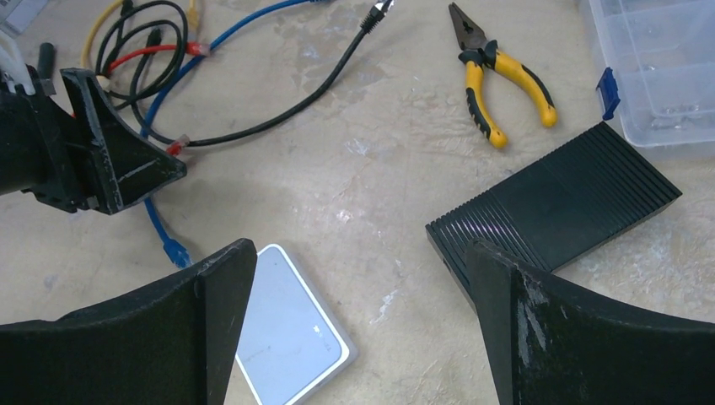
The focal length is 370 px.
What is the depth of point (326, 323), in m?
0.246
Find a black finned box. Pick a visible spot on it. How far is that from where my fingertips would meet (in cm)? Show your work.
Where the fingertips would meet: pixel (359, 272), depth: about 14.8 cm
Black finned box: pixel (592, 189), depth: about 23.0 cm
Forward = object depth - fingertip depth = 23.0 - 14.8 = 8.2 cm
Right of the fingertips: about 14.6 cm
Down from the fingertips: about -3.8 cm
Distance = sqrt(forward^2 + right^2 + down^2) = sqrt(8.2^2 + 14.6^2 + (-3.8)^2) = 17.2 cm
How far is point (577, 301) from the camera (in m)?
0.078
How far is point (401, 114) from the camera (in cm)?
32.0
